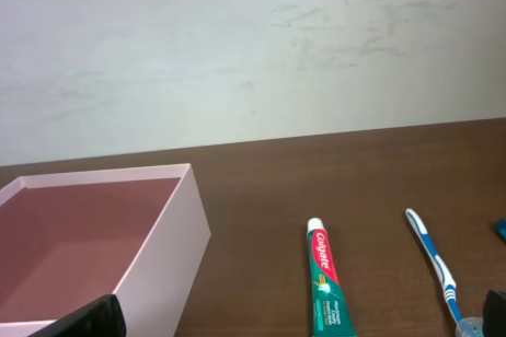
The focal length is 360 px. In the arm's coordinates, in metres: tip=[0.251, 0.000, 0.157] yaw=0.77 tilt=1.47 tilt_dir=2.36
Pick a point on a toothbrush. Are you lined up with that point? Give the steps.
Toothbrush: at (473, 334)
Where the gripper would land if it went straight down: below the image
Gap right in the image ≈ 0.045 m
Gap up in the image ≈ -0.006 m (measured parallel to the ground, though from here the point appears above the landing spot)
Image right, in the arm's axes = (cos(yaw), sin(yaw)) = (cos(0.77), sin(0.77)) = (0.718, 0.696)
Image up, in the arm's axes = (-sin(yaw), cos(yaw)) = (-0.696, 0.718)
Move = gap right × image right + gap up × image up = 0.045 × (0.718, 0.696) + (-0.006) × (-0.696, 0.718) = (0.036, 0.027) m
Goal = tip + move = (0.251, 0.000) + (0.036, 0.027) = (0.287, 0.027) m
Distance to move = √(0.036² + 0.027²) = 0.045 m
Lined up (within 0.02 m)? 0.045 ≥ 0.02, so no
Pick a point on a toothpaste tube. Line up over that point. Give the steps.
Toothpaste tube: at (334, 332)
Where the gripper would land if it went straight down: below the image
Gap right in the image ≈ 0.014 m
Gap up in the image ≈ 0.112 m
Image right, in the arm's axes = (cos(yaw), sin(yaw)) = (cos(0.77), sin(0.77)) = (0.718, 0.696)
Image up, in the arm's axes = (-sin(yaw), cos(yaw)) = (-0.696, 0.718)
Move = gap right × image right + gap up × image up = 0.014 × (0.718, 0.696) + 0.112 × (-0.696, 0.718) = (-0.068, 0.090) m
Goal = tip + move = (0.251, 0.000) + (-0.068, 0.090) = (0.183, 0.090) m
Distance to move = √((-0.068)² + 0.090²) = 0.113 m
Lined up already (within 0.02 m)? 0.113 ≥ 0.02, so no
